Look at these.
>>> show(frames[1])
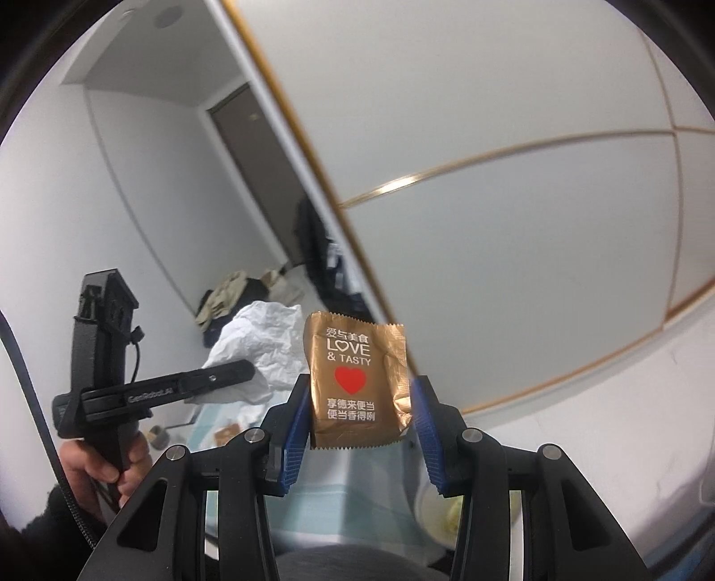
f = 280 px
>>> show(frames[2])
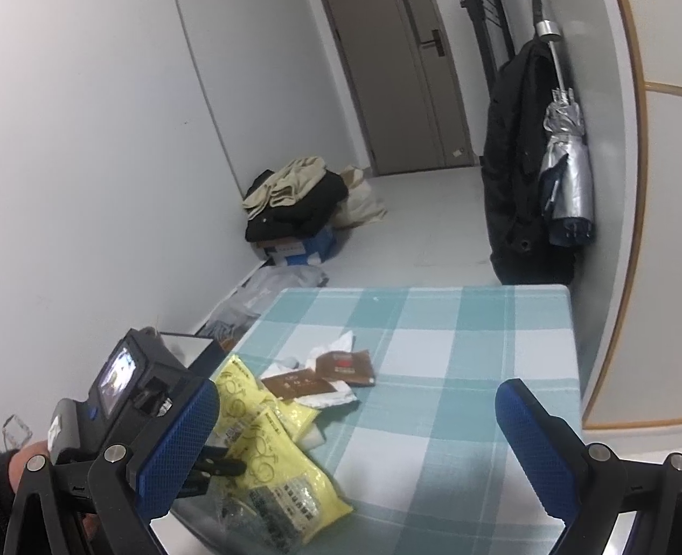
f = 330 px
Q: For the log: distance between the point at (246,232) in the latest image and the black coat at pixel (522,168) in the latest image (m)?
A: About 1.242 meters
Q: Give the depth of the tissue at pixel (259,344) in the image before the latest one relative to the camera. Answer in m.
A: About 0.220 meters
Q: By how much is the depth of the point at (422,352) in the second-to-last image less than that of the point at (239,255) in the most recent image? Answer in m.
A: 0.938 meters
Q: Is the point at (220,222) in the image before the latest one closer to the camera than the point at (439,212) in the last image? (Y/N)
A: N
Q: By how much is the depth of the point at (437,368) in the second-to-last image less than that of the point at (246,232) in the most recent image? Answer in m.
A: 0.896 meters
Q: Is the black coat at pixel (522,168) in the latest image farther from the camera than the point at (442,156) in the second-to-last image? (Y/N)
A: Y
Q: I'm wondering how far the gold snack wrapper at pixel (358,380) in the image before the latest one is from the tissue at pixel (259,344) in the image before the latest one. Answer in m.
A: About 0.134 meters
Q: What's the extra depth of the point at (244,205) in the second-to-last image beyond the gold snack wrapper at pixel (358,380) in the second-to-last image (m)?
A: About 2.272 meters
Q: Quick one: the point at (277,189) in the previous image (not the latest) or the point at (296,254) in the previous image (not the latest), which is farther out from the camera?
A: The point at (296,254) in the previous image (not the latest)
